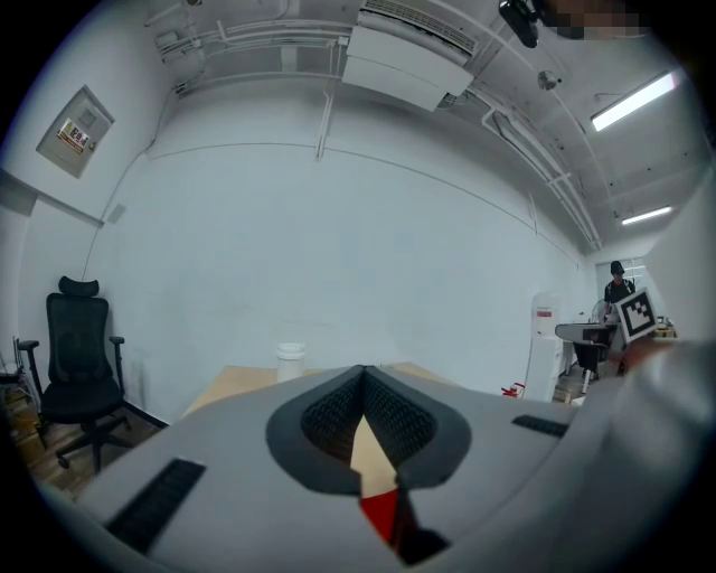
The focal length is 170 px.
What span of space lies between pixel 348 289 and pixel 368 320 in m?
0.213

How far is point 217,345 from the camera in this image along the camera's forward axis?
0.741 metres

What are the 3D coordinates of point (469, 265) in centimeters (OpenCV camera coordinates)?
(84.2, -15.1, 117.7)

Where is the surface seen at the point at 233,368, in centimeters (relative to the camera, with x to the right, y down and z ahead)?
(-55.3, 36.4, 58.8)

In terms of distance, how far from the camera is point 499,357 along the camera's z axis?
1184 millimetres

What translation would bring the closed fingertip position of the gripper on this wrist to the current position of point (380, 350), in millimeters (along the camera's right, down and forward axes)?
(111, 332, 840)

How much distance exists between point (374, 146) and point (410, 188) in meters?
0.451

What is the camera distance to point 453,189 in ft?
4.026

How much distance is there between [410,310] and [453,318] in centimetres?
36.5

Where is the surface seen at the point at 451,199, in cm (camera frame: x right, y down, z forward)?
(74.3, -70.2, 120.4)

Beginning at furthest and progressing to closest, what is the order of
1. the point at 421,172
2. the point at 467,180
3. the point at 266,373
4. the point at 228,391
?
the point at 467,180 → the point at 421,172 → the point at 266,373 → the point at 228,391

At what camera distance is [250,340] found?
789mm

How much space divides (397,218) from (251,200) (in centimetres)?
93.0

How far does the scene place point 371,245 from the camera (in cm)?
99.9

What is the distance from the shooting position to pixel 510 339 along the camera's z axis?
1.239m

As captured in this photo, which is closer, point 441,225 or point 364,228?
point 364,228

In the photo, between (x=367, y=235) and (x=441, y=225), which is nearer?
(x=367, y=235)

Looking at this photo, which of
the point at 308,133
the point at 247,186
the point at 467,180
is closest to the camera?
the point at 247,186

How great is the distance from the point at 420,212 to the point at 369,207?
1.233 feet

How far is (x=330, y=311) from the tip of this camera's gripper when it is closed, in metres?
0.821

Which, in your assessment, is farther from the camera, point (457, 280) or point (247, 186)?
point (457, 280)

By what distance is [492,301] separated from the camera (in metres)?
1.212

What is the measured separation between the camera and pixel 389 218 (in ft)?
3.433

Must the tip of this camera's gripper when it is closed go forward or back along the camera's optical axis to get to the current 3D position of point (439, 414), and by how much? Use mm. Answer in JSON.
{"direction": "back", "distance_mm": 55}

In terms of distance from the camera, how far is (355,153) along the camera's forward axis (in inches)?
41.04

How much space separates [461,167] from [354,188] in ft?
3.885

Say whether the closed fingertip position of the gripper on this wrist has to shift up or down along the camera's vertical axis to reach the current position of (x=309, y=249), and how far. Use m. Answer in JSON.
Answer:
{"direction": "up", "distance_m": 0.256}
